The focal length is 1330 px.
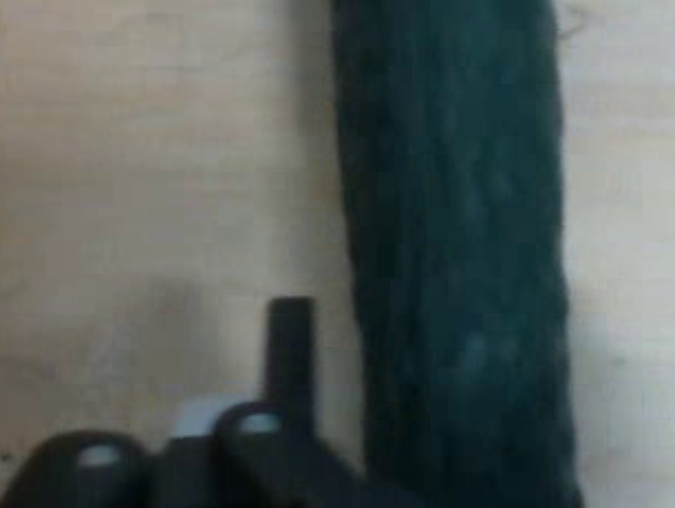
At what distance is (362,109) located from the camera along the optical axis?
20.7cm

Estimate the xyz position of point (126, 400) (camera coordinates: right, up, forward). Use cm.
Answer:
(-3.8, -2.7, 24.2)

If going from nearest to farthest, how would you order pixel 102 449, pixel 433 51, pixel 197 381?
1. pixel 102 449
2. pixel 433 51
3. pixel 197 381

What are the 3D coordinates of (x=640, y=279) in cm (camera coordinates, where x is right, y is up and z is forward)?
(5.6, -0.5, 24.9)

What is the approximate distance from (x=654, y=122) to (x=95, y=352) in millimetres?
113

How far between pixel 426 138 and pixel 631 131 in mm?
70

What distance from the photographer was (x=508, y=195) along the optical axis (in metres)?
0.198

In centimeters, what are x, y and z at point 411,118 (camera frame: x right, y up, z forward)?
(1.1, 2.0, 20.0)

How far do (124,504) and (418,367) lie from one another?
71 millimetres

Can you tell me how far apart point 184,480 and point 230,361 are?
10.4 cm

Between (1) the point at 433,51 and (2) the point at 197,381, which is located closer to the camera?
(1) the point at 433,51

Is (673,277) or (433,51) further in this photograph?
(673,277)

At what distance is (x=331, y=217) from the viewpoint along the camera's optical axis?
250mm

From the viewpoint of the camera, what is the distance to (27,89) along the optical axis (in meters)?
0.253

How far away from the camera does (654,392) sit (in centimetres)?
24.5

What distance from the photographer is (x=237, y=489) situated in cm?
13.8

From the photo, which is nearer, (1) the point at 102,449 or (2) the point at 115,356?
(1) the point at 102,449

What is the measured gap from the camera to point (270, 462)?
0.132 meters

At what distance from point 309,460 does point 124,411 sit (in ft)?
0.383

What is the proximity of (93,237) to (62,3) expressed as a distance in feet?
0.155

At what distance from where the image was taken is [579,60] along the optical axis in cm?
25.7

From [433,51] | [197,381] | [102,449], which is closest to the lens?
[102,449]

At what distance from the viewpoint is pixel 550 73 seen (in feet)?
0.676
